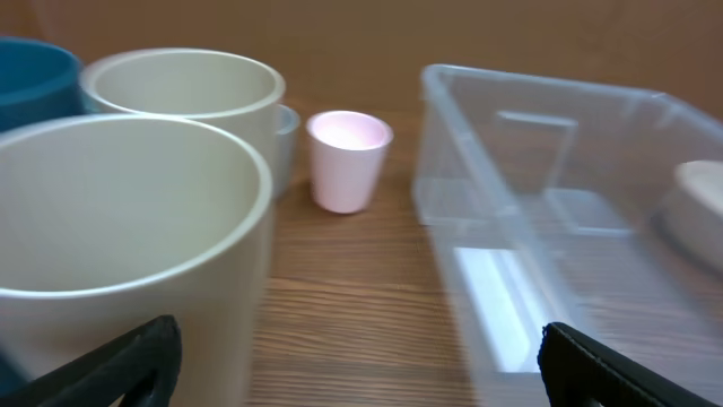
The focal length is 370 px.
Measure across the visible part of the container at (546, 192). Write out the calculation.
Actual span ~ 25.7 cm
Edges: (429, 236), (688, 236)
Span in pixels = 688 - 429 = 259 px
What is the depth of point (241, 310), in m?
0.126
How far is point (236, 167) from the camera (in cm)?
14.6
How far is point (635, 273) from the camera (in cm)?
36.5
